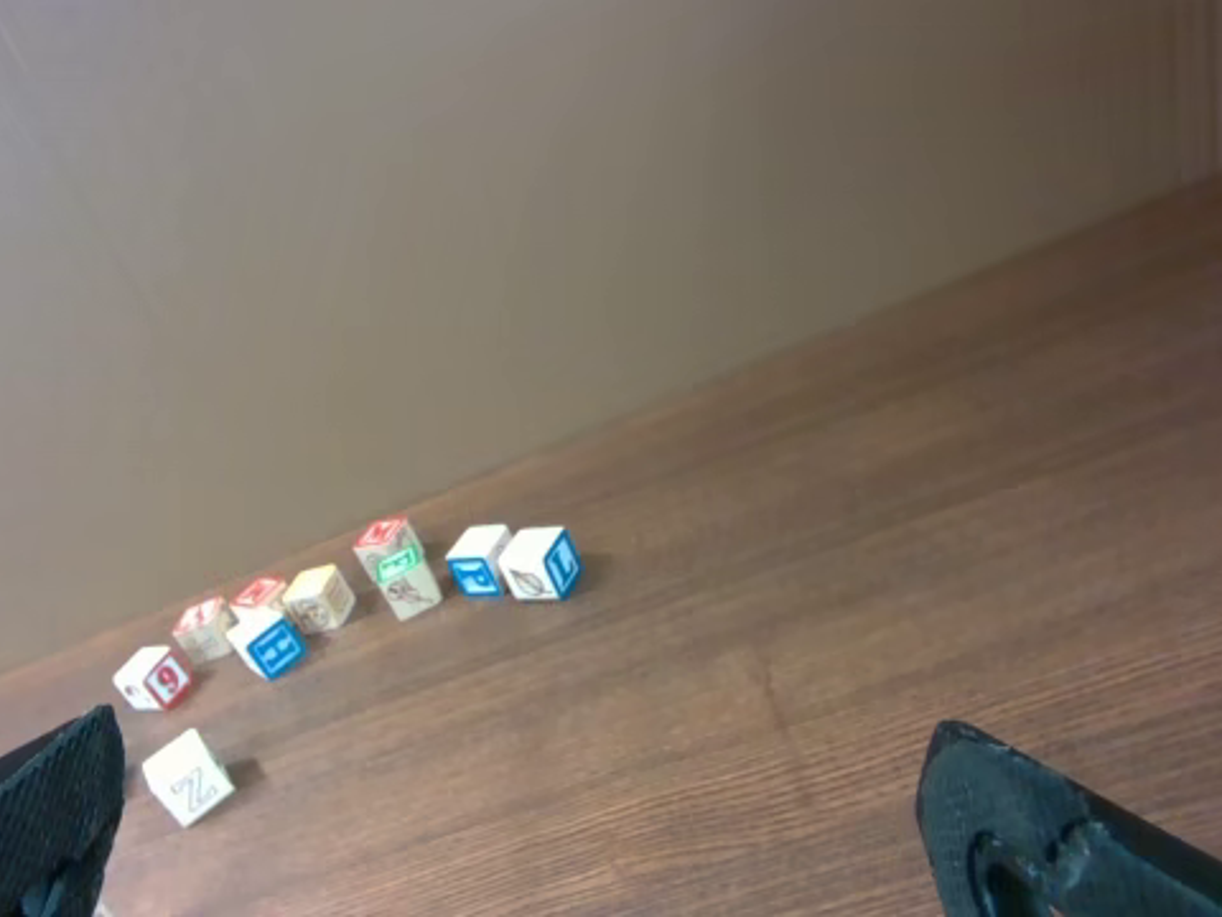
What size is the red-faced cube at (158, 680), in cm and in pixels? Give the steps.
Actual span ≈ 4.3 cm
Endpoints: (133, 655), (180, 702)
Span in pixels = √((180 − 133)² + (702 − 655)²) = 66 px
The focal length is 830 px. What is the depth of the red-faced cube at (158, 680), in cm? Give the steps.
Distance from the camera = focal length × actual span / span in pixels = 830 × 4.3 / 66 = 54.1 cm
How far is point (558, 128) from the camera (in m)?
0.55
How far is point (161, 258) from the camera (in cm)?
56.3
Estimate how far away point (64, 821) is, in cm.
8.3
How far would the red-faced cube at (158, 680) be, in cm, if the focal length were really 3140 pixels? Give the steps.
Distance from the camera = focal length × actual span / span in pixels = 3140 × 4.3 / 66 = 204.6 cm
